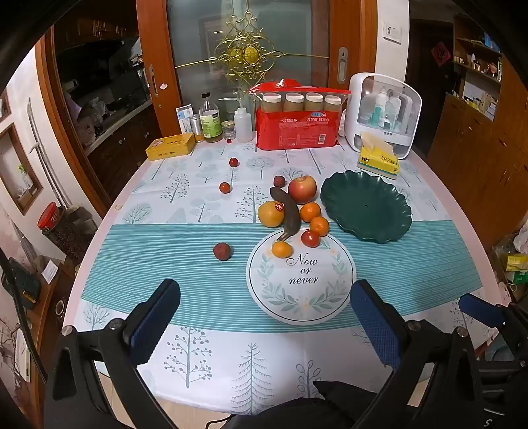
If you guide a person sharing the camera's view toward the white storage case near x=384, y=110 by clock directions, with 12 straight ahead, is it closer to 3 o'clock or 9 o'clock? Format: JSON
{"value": "3 o'clock"}
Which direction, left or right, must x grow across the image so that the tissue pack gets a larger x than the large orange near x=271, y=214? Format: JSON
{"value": "right"}
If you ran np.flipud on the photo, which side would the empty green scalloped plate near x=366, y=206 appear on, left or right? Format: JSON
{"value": "right"}
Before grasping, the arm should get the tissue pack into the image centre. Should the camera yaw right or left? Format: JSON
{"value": "right"}
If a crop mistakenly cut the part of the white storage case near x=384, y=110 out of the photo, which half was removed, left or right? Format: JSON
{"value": "right"}
